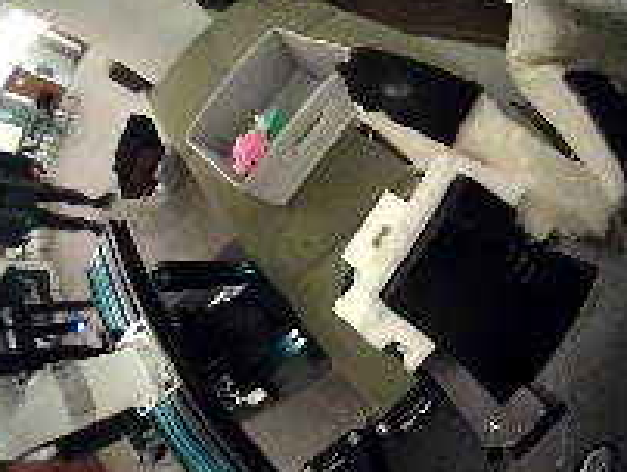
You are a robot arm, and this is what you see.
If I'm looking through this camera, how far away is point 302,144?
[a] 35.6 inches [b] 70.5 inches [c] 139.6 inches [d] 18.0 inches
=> [d] 18.0 inches
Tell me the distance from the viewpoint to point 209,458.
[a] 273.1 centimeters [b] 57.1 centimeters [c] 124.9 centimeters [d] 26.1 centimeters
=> [d] 26.1 centimeters
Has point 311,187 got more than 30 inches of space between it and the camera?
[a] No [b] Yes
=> [a] No
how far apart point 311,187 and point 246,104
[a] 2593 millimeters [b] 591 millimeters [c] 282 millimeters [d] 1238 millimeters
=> [c] 282 millimeters
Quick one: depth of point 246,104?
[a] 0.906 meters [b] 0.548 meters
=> [b] 0.548 meters
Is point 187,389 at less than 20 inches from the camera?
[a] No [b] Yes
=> [b] Yes
